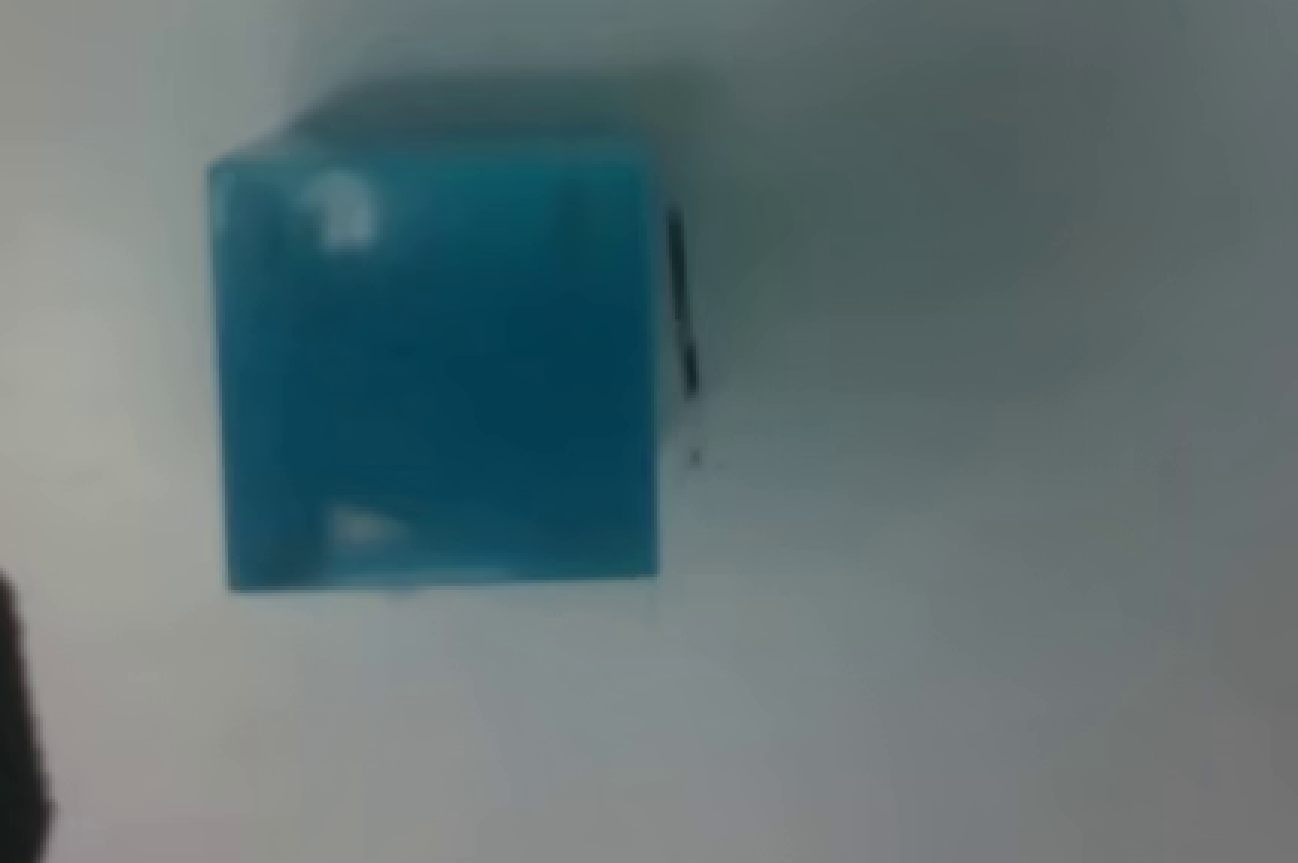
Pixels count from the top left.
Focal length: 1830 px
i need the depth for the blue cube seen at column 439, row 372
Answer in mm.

161 millimeters.

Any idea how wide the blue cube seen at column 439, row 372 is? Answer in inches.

1.5 inches.

